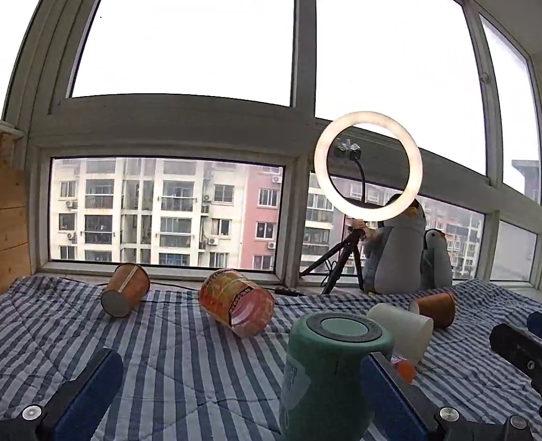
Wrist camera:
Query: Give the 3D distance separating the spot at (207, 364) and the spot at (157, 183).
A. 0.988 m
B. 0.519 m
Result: B
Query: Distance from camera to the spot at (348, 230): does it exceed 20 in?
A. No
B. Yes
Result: B
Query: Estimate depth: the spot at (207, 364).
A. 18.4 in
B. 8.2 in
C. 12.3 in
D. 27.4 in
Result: C
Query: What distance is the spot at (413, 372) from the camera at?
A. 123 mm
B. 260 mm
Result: B
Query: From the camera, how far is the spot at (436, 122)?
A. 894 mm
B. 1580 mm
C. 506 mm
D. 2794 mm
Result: A
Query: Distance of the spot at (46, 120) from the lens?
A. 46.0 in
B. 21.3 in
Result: B
